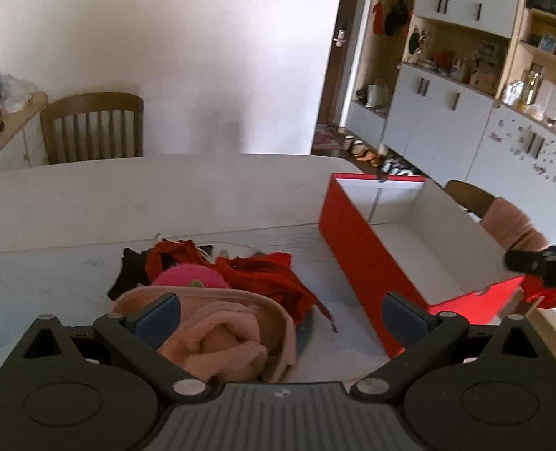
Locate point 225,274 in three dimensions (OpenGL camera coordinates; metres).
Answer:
(-0.059, -0.055, -0.346)

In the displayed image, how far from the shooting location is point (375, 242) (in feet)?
1.186

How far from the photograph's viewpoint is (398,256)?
1.646ft

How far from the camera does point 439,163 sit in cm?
211.8

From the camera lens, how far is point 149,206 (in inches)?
20.69

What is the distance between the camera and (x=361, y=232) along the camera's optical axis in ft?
1.281

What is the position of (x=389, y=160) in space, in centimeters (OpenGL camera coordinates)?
(98.9, 57.8, -260.8)

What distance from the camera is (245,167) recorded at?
0.686 m

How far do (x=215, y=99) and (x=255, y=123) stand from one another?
230 mm

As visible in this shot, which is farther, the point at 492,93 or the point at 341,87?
the point at 341,87

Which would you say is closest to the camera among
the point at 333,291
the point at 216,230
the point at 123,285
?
the point at 123,285

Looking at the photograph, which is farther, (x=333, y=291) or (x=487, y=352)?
(x=333, y=291)

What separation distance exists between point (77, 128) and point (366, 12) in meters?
2.807

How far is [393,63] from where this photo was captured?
2.606 meters

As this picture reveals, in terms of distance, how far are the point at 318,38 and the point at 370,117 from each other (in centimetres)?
175.2

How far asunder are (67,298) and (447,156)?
7.767 ft

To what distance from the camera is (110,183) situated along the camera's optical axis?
1.855 feet

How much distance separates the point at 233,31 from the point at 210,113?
0.379 metres

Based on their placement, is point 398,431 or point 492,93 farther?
point 492,93

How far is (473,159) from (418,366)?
2230mm

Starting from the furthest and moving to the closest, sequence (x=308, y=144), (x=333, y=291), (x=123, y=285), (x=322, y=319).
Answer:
(x=308, y=144), (x=333, y=291), (x=322, y=319), (x=123, y=285)

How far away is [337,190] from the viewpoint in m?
0.450

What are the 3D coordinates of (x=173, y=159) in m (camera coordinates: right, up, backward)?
(-0.239, 0.149, -0.674)
